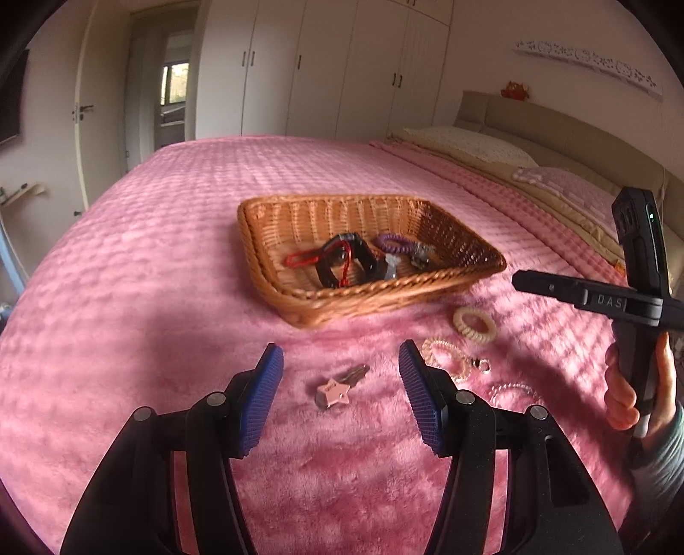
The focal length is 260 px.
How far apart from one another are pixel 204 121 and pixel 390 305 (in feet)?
6.528

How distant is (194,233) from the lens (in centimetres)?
31.7

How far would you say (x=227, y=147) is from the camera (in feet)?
2.812

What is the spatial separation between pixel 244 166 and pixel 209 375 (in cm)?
60.8

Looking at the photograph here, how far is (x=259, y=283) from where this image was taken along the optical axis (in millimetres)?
177

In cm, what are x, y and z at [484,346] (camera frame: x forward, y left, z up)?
(23.8, -14.8, -6.7)

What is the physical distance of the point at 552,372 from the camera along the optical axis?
0.212 meters

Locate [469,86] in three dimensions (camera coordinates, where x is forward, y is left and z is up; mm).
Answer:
(1566, -1083, 1663)

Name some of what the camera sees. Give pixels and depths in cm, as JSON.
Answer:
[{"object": "pink star-tagged key", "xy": [338, 390], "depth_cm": 17.4}]

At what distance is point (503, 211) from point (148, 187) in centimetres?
98.3

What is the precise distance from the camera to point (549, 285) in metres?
0.163

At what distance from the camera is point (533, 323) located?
0.281m

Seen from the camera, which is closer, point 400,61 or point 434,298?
point 434,298

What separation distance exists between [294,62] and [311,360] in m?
2.105

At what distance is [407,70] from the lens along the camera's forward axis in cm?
169.5

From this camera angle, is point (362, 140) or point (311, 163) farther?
point (362, 140)

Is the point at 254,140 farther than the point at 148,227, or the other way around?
the point at 254,140

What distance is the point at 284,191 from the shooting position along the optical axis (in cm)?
48.5
